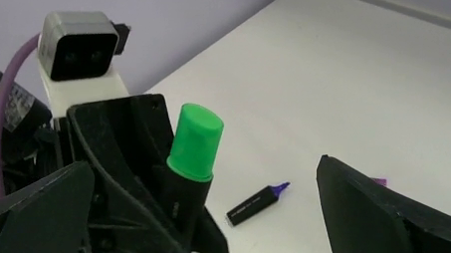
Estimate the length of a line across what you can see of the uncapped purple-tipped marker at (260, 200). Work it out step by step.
True span ≈ 10.1 cm
Endpoints: (229, 222), (289, 182)
Apparent span = √((289 - 229)² + (222 - 182)²) = 72 px
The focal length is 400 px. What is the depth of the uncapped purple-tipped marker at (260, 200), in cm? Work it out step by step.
Distance = focal length · true span / apparent span = 400 · 10.1 / 72 = 56.1 cm
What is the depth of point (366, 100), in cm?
62.7
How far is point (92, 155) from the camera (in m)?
0.23
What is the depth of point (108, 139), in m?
0.24
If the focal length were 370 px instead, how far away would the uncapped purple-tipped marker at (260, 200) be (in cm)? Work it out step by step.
Distance = focal length · true span / apparent span = 370 · 10.1 / 72 = 51.9 cm
